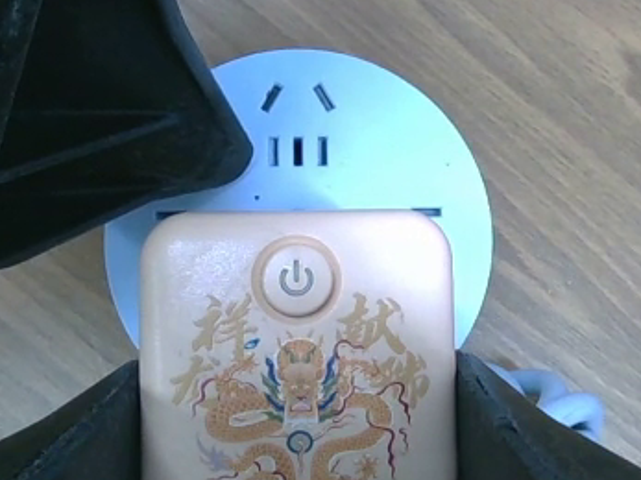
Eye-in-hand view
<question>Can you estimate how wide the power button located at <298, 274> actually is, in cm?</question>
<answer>Somewhere near 1.2 centimeters.</answer>
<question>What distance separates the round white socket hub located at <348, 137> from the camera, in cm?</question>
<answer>About 18.8 centimeters from the camera.</answer>
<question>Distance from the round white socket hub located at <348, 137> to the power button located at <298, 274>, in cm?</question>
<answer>Best guess: 7.2 centimeters.</answer>
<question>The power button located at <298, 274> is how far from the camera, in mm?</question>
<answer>Estimated at 126 millimeters.</answer>
